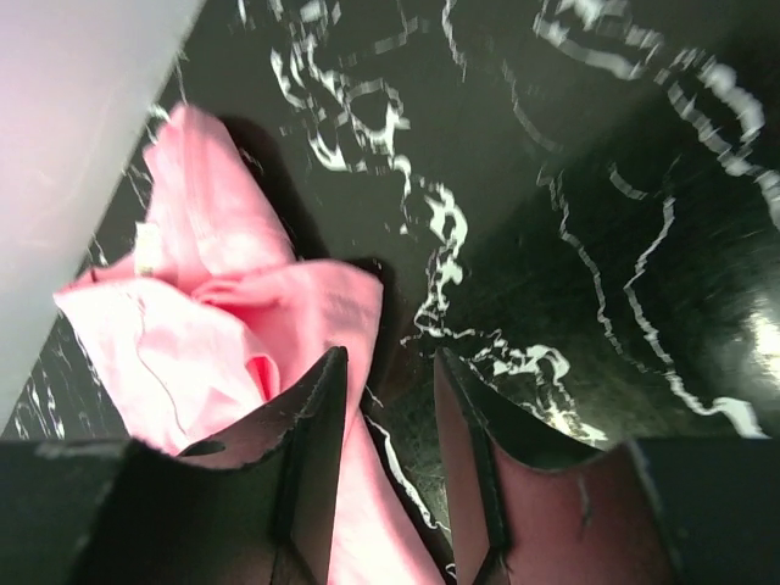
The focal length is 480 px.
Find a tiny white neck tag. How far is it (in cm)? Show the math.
Location: (148, 256)
Edges: (148, 223), (148, 276)
Size in pixels = 276 − 223 = 53 px
True size ≈ 3.7 cm
Depth = focal length × true size ÷ size in pixels = 480 × 3.7 ÷ 53 = 33.5 cm
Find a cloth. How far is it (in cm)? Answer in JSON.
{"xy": [193, 340], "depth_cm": 27.3}
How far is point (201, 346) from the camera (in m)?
0.267
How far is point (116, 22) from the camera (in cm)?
26.3
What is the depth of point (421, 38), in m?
0.203
